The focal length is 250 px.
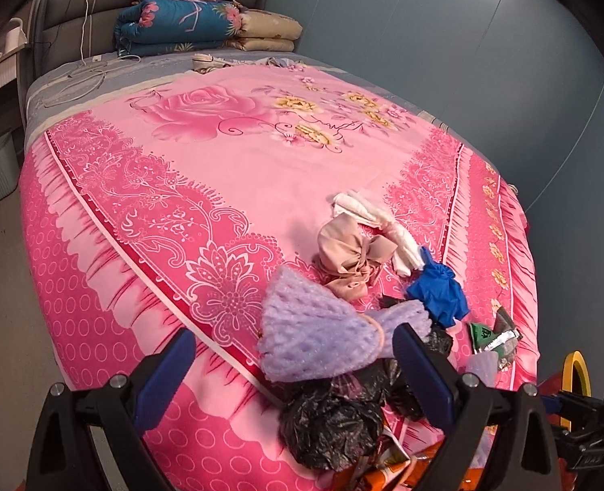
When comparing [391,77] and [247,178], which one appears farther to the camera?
[391,77]

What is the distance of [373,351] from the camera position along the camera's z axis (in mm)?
136

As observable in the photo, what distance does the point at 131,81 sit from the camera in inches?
20.03

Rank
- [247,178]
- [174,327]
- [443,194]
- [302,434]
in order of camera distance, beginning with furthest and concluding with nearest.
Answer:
1. [443,194]
2. [247,178]
3. [174,327]
4. [302,434]

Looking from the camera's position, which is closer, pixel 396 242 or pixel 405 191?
pixel 396 242

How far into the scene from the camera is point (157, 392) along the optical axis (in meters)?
0.07

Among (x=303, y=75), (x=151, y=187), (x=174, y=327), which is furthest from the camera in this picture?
(x=303, y=75)

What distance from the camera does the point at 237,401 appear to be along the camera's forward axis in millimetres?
139

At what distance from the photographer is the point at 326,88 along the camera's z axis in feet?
2.53

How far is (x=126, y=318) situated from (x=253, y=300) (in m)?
0.11

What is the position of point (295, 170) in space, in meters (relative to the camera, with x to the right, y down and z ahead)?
(-0.008, -0.109, 0.354)

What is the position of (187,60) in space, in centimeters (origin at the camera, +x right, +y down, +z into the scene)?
(-47.5, -80.1, 75.4)

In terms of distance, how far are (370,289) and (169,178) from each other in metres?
0.27

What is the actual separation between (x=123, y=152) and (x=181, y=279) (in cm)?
25.0

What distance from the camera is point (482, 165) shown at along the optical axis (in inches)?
27.55

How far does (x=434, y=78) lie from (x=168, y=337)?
181.6cm

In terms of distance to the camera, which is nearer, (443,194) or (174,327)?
(174,327)

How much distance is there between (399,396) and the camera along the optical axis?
15.7 centimetres

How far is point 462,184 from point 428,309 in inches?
18.78

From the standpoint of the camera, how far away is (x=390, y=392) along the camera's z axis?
16.1 cm

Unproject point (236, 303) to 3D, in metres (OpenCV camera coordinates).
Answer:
(-0.053, 0.047, 0.191)

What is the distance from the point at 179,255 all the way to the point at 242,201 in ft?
0.34

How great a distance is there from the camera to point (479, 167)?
0.69m
